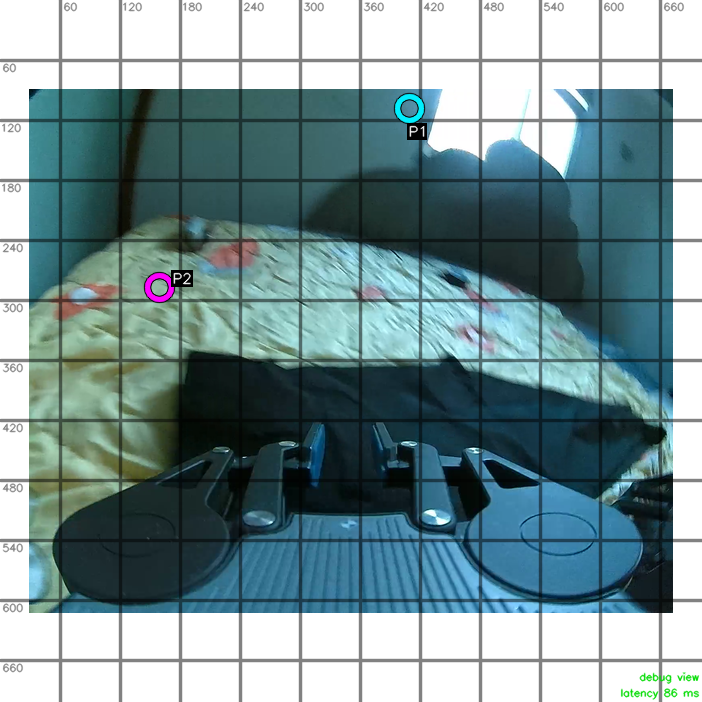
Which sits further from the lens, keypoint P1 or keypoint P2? keypoint P1
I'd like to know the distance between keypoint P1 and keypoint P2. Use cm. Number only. 124.2
